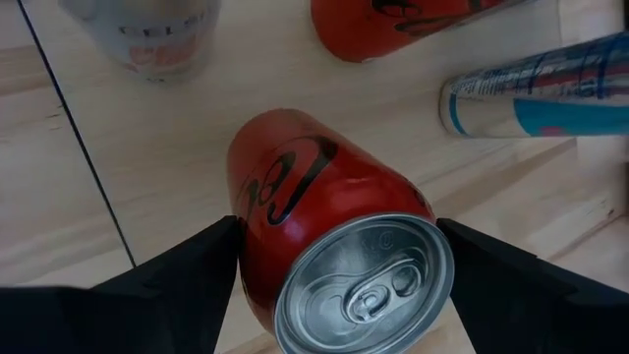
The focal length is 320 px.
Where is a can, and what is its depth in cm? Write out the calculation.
Position in the image: (348, 264)
Endpoints: (244, 244), (433, 217)
Apparent span = √((433 − 244)² + (244 − 217)²) = 191 px
Actual span ≈ 5.5 cm
Depth = focal length × actual span / apparent span = 320 × 5.5 / 191 = 9.2 cm
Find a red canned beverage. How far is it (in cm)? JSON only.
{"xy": [366, 28], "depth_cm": 17.1}
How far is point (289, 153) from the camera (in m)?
0.104
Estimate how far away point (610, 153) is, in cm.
42.6
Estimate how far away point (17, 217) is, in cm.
20.3
